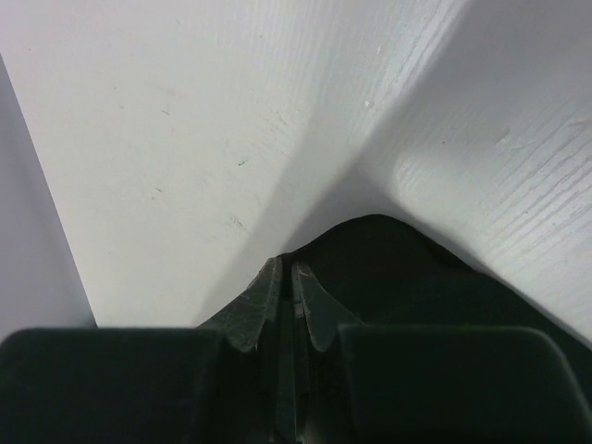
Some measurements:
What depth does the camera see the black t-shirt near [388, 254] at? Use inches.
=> 6.4 in.
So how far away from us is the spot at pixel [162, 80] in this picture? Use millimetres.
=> 216 mm.
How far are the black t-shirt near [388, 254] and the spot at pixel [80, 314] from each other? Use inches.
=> 27.7 in.
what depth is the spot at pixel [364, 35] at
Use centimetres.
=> 14.1 cm.
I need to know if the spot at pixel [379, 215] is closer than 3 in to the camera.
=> Nope.
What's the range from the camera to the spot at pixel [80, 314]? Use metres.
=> 0.682 m.
